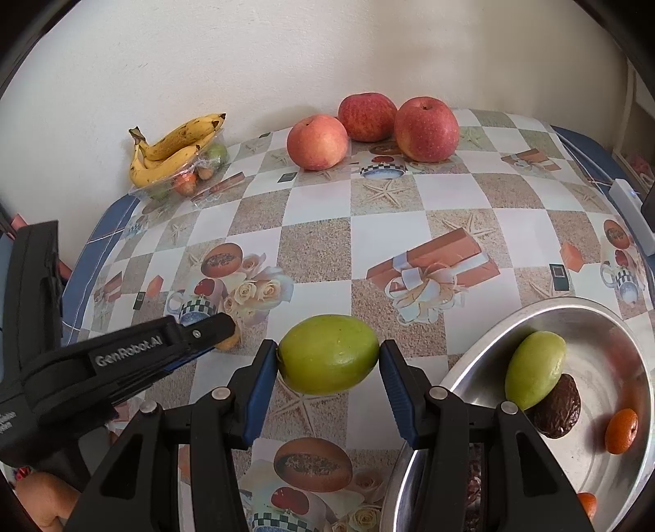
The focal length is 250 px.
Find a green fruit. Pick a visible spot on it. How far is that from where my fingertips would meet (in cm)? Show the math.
Where the fingertips would meet: pixel (328, 350), depth ≈ 12.9 cm
Green fruit: pixel (328, 353), depth ≈ 10.5 cm
Ahead = object depth − fingertip depth = 10.5 − 12.9 = -2.4 cm
Right of the fingertips ≈ 0.0 cm
Down from the fingertips ≈ -0.5 cm
Straight-line distance = √(ahead² + right² + down²) = √((-2.4)² + 0.0² + (-0.5)²) = 2.5 cm
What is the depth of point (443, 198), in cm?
20.2
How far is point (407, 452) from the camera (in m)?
0.097
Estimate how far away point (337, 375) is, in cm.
10.4
